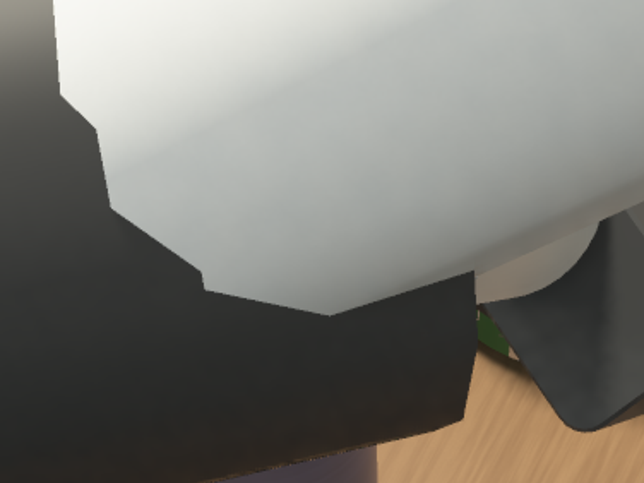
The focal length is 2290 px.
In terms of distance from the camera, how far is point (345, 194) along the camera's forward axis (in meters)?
0.225

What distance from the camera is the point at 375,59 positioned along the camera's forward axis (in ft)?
0.712

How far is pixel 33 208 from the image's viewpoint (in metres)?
0.229

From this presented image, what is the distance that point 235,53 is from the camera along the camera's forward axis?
0.731ft
